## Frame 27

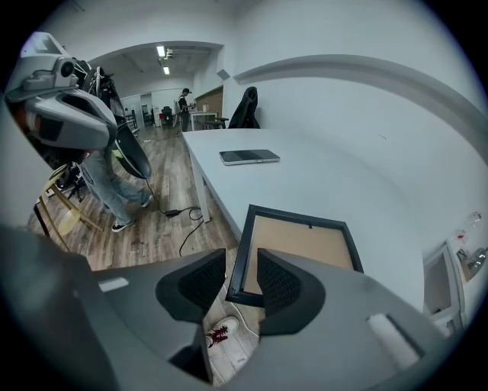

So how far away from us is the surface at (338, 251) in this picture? 11.9 cm
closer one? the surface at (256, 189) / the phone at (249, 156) the surface at (256, 189)
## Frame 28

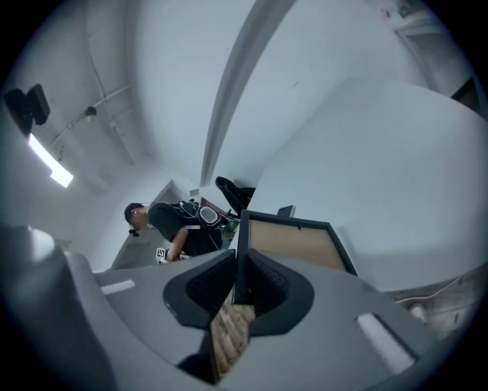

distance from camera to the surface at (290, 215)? 34.0 cm
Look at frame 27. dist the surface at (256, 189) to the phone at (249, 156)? 14.1 cm
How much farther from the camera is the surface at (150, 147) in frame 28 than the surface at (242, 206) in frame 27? 187.5 cm
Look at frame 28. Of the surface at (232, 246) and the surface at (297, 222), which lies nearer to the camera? the surface at (297, 222)
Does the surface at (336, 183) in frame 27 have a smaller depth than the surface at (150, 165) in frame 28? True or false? true
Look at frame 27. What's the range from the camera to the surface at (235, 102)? 195.7 cm
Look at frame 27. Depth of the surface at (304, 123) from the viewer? 100.8 cm
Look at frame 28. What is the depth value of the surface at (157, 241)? 359.4 cm
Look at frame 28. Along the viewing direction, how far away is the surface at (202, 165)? 181.6 cm
